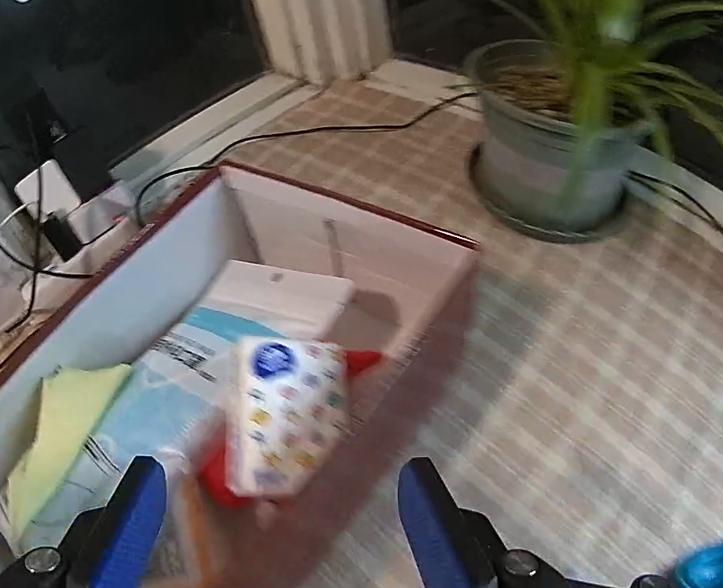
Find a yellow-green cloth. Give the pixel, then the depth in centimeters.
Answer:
(67, 425), 22.7 centimeters

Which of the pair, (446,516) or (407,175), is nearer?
(446,516)

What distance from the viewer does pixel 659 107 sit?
28.4cm

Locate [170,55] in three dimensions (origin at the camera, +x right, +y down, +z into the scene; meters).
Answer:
(-0.196, -0.268, 0.458)

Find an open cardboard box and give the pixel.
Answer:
(356, 223)

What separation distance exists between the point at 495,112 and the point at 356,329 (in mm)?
185

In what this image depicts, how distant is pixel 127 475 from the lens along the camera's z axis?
9.6cm

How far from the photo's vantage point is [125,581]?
0.07 m

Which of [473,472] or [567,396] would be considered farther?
[567,396]

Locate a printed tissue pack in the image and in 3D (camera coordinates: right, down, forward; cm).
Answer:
[286,418], at (-3.3, 5.5, 20.9)

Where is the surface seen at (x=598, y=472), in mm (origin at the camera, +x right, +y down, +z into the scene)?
(148, 102, 256)

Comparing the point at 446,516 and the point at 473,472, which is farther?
the point at 473,472

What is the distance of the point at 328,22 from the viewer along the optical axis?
1.692ft

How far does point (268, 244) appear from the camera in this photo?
0.36m

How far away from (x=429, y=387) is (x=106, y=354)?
0.20 meters

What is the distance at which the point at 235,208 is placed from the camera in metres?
0.34

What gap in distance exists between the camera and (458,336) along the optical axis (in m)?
0.27

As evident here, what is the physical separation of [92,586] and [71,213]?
405 mm

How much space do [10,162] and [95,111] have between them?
0.10 metres

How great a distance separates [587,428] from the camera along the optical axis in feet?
0.90

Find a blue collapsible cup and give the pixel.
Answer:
(720, 575)
